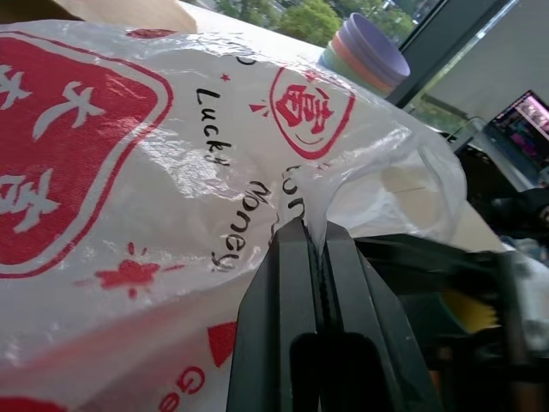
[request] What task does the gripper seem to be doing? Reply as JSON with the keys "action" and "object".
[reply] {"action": "gripping or handling", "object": "plastic bag"}
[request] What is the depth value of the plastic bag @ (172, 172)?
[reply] 120 mm.
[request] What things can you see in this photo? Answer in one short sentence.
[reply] A printed plastic bag, black gripper jaws, a stack of pastel cups or bowls, a laptop, a table and a window with trees outside are in view.
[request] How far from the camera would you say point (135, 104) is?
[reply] 131 mm.
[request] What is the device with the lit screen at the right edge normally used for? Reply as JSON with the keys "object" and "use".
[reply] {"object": "laptop", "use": "computing tasks such as working, browsing and viewing media"}
